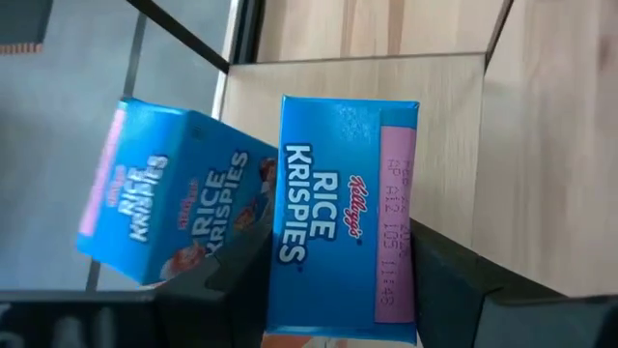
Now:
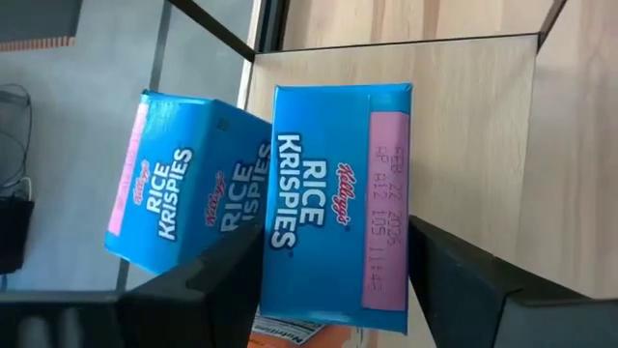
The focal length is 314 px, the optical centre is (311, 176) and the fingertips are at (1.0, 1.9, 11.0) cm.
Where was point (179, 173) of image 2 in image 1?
[153, 178]
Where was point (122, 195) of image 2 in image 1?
[95, 198]
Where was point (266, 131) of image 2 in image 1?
[241, 141]
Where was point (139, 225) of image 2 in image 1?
[112, 227]
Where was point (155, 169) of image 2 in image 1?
[130, 174]
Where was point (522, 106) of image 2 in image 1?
[474, 119]
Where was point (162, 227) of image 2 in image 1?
[134, 230]
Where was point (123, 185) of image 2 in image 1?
[96, 188]
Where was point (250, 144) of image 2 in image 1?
[223, 153]
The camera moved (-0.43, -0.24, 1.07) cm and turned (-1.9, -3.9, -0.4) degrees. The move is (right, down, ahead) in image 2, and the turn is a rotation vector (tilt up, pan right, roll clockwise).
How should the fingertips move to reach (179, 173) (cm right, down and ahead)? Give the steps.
Same point in image 1: (153, 178)
Lens distortion: small
Corrected for the turn = (153, 178) rotated by (1.9, 3.9, 0.4) degrees = (179, 167)
Shift in y = 167 - 173 = -6 px, too small to triangulate
Depth by eye ≈ 11.3 cm
Right of the camera = (x - centre x) * depth / focal length = (179 - 311) * 11.3 / 314 = -4.8 cm
Down from the camera = (y - centre y) * depth / focal length = (173 - 176) * 11.3 / 314 = -0.1 cm
From the fingertips = (right, down, depth) - fingertips = (-4.8, -0.1, 11.3) - (1.0, 1.9, 11.0) = (-5.8, -2.0, 0.3) cm
Between the fingers? no
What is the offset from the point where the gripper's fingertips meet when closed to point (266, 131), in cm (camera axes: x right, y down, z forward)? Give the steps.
Same point in image 1: (241, 141)
Lens distortion: small
Corrected for the turn = (241, 141) rotated by (1.9, 3.9, 0.4) degrees = (263, 131)
Shift in x = 263 - 266 = -3 px, too small to triangulate
Depth by eye ≈ 14.0 cm
Right of the camera = (x - centre x) * depth / focal length = (266 - 311) * 14.0 / 314 = -2.0 cm
Down from the camera = (y - centre y) * depth / focal length = (131 - 176) * 14.0 / 314 = -2.0 cm
From the fingertips = (right, down, depth) - fingertips = (-2.0, -2.0, 14.0) - (1.0, 1.9, 11.0) = (-3.0, -3.9, 3.0) cm
Between the fingers? no
